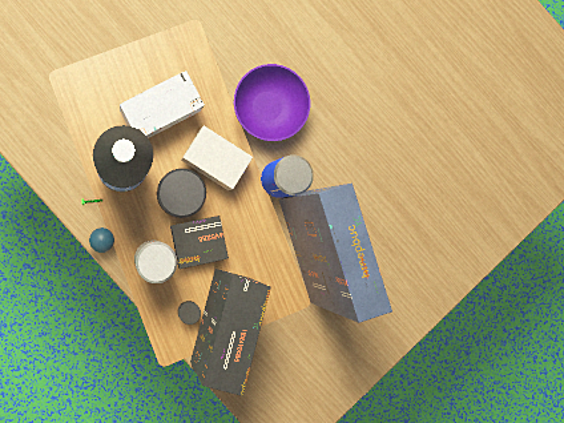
<question>How much more remote from the camera is pixel (349, 20) than the can seen at (156, 261) in centimeters?</question>
<answer>20 cm</answer>
<question>How much more remote from the camera is pixel (444, 346) than the box seen at (198, 242) in centimeters?</question>
<answer>92 cm</answer>
<question>How much more remote from the camera is pixel (60, 391) than pixel (326, 291) in centimeters?</question>
<answer>77 cm</answer>
<question>What's the 3D distance the can seen at (156, 261) to the box seen at (198, 242) in centimeters?</question>
<answer>13 cm</answer>
<question>Find the distance between pixel (236, 123) and pixel (326, 291). Report lengths in centimeters.</question>
<answer>34 cm</answer>
<question>What's the depth to pixel (286, 96) in centimeters?</question>
<answer>138 cm</answer>
